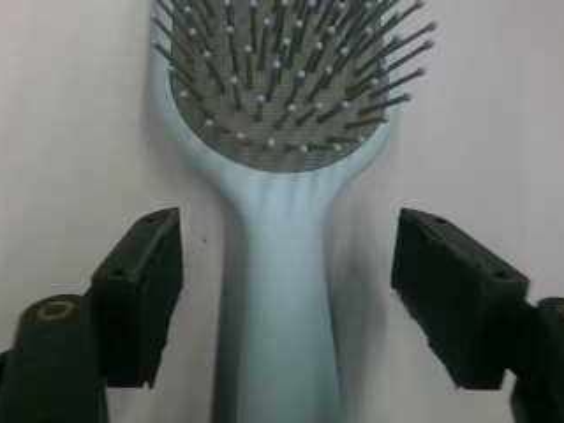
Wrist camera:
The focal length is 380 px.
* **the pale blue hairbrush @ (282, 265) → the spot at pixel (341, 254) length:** 3 cm
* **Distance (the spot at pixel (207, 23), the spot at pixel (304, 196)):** 5 cm
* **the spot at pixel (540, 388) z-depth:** 6 cm
